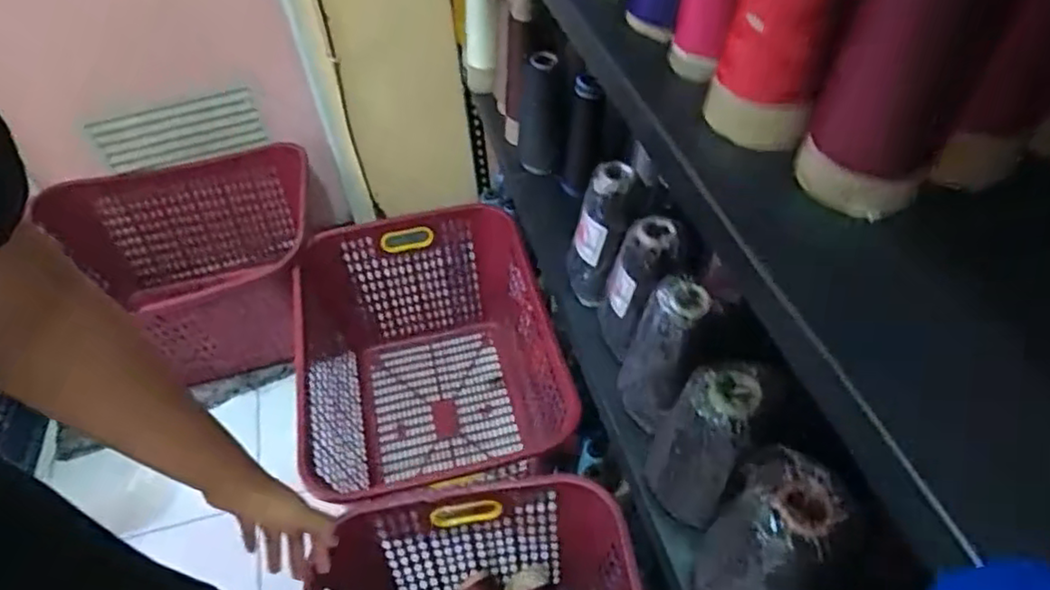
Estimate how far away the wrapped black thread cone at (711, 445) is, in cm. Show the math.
Opposite edges: (745, 362), (667, 514)
Actual span ≈ 15.6 cm
Apparent span = √((745 - 667)² + (514 - 362)²) = 171 px
Focal length ≈ 650 px
Depth = focal length · actual span / apparent span = 650 · 15.6 / 171 = 59.3 cm
